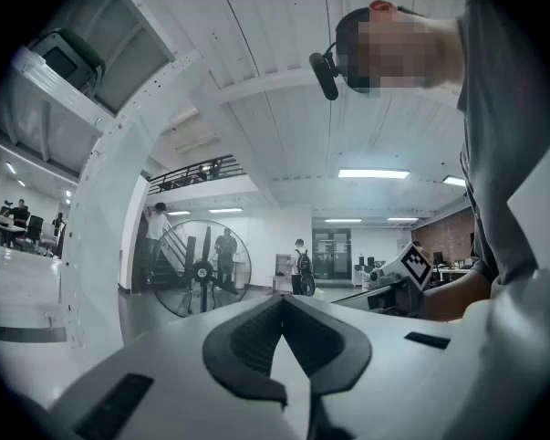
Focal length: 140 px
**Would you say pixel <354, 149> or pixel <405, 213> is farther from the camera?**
Pixel <405, 213>.

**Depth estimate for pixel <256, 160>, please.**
2.32 m.

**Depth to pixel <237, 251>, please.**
1.07 m.

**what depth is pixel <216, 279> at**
0.97 m.

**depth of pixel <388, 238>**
4.02 m.

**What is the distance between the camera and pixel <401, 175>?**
1.59 m.

